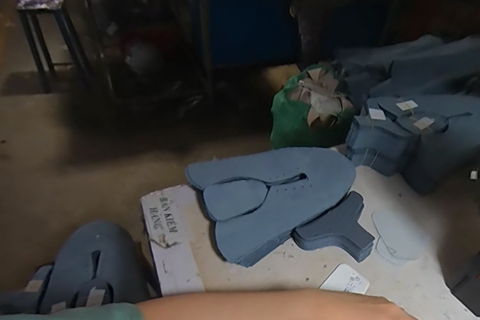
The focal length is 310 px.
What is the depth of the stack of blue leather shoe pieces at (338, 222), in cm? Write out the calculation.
Opposite edges: (294, 242), (362, 197)
Actual size ~ 13.0 cm
Size in pixels = sqrt((362 - 294)**2 + (242 - 197)**2) = 82 px
Distance = focal length * actual size / size in pixels = 310 * 13.0 / 82 = 49.1 cm
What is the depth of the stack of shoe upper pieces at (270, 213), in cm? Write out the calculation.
Opposite edges: (185, 174), (356, 174)
Actual size ~ 29.6 cm
Size in pixels = 356 - 185 = 171 px
Distance = focal length * actual size / size in pixels = 310 * 29.6 / 171 = 53.7 cm
